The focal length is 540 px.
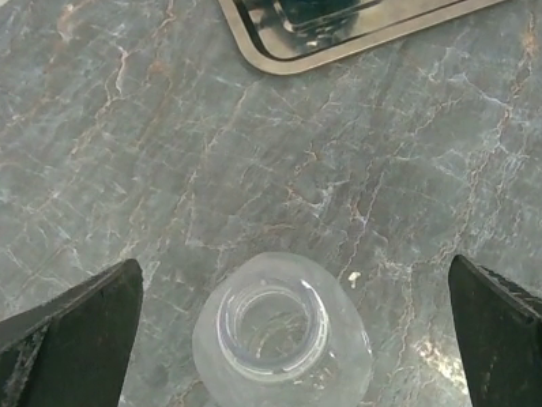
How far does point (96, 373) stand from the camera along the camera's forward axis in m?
0.119

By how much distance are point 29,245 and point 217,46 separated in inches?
7.76

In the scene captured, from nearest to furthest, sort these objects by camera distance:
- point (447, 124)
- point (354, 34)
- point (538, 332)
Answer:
point (538, 332), point (447, 124), point (354, 34)

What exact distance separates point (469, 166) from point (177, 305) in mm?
221

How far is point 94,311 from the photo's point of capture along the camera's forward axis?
119 mm

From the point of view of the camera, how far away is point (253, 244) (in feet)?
1.179

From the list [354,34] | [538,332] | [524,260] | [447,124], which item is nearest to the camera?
[538,332]

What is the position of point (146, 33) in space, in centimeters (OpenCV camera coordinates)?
(-9.6, -13.2, 42.0)

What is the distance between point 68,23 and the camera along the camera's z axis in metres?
0.427

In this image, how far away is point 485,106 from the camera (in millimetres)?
384

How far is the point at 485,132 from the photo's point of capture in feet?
1.235

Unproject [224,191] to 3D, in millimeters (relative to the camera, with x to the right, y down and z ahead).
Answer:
(-32, -8, 373)

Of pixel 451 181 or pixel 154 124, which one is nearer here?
pixel 451 181

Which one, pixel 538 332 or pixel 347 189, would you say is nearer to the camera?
pixel 538 332

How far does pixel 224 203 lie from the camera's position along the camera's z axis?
37.0cm

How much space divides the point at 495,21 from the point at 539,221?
0.164 m

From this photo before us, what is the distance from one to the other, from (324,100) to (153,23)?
0.150m

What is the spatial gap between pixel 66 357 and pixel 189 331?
0.245m

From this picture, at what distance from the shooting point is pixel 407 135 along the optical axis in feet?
1.245

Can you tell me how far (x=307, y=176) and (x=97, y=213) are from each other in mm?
146

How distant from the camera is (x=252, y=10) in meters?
0.418

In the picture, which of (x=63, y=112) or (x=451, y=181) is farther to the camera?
(x=63, y=112)

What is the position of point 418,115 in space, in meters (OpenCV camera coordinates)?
(0.108, -0.064, 0.384)
